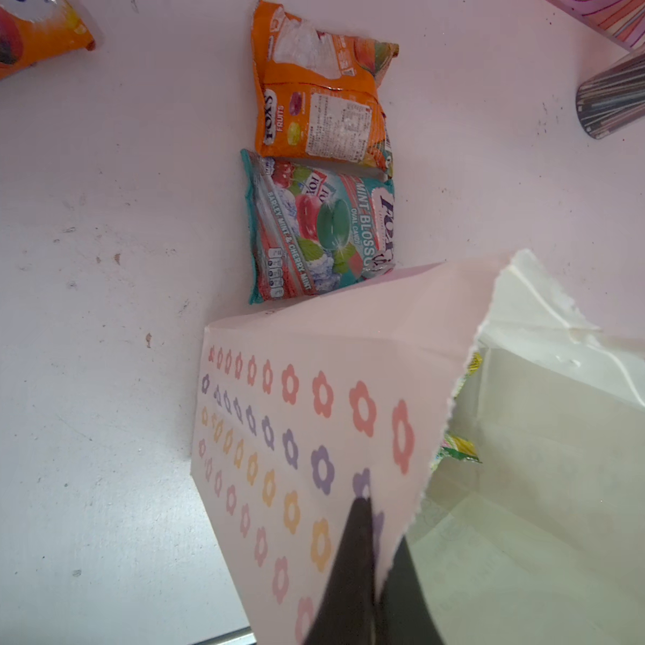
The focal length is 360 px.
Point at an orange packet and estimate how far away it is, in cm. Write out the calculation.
Position in the image: (317, 70)
Edge pixels: (312, 158), (333, 34)
Size in the image = sqrt((333 - 312)**2 + (158 - 34)**2) = 126 px
Real size ~ 11.3 cm
Distance = focal length * real size / size in the image = 360 * 11.3 / 126 = 32.3 cm
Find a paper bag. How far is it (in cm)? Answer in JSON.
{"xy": [640, 514], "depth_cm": 19.4}
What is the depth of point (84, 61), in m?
0.278
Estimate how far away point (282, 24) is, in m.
0.314
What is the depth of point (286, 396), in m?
0.127
